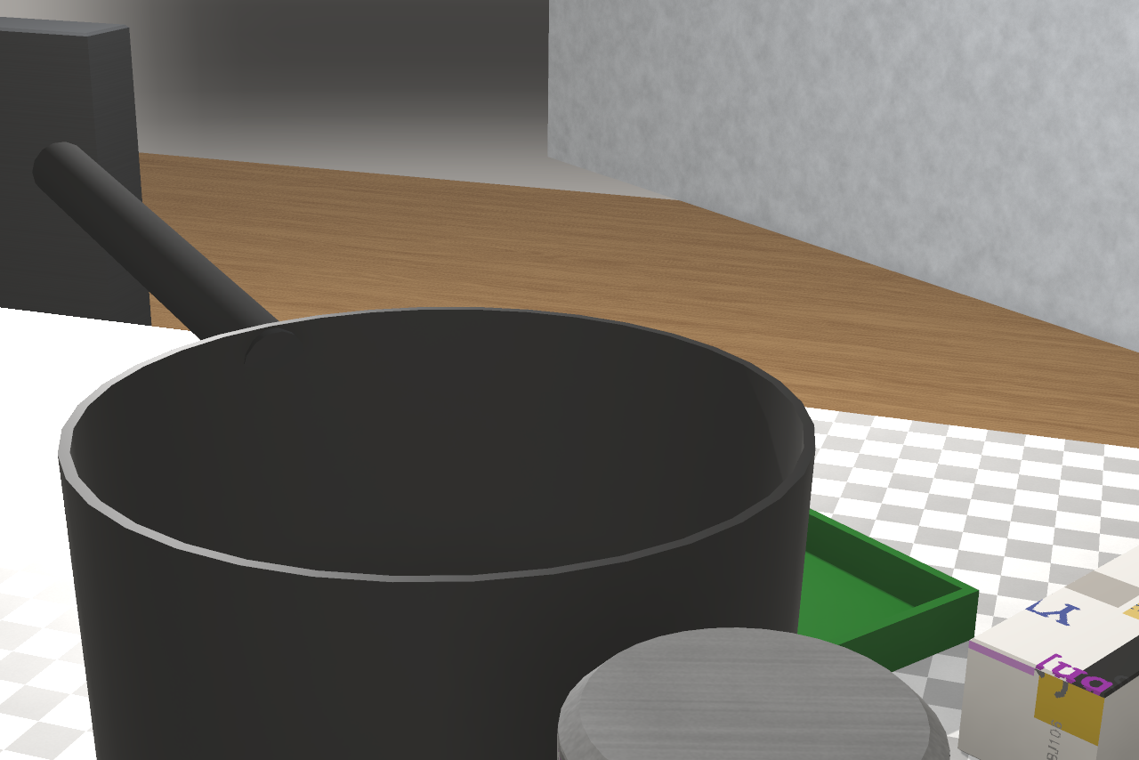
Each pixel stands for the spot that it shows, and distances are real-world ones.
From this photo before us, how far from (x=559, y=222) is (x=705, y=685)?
469.1cm

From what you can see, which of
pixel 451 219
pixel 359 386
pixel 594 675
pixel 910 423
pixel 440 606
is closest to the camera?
pixel 594 675

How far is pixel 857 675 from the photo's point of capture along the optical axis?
32.3cm

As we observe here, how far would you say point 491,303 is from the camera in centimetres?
417.3

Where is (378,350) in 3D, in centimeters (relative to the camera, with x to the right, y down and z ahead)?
(-6.2, -1.0, 53.3)

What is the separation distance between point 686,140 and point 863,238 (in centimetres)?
83.6

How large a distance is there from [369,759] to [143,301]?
2.048 m

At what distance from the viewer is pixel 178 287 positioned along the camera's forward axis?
54.1 centimetres

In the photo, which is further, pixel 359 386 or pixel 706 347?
pixel 359 386

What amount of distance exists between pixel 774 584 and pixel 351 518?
19.1cm

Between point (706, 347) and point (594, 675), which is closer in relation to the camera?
point (594, 675)

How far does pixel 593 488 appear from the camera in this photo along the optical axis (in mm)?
541

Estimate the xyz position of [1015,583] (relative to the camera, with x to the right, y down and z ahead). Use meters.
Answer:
(0.166, 0.076, 0.607)

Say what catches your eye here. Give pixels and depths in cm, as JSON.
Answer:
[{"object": "pot", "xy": [401, 494], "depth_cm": 55.0}]

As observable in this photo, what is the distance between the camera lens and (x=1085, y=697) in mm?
461

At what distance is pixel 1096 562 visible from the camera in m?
0.625

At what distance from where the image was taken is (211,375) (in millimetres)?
501

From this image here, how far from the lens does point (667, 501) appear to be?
20.64 inches
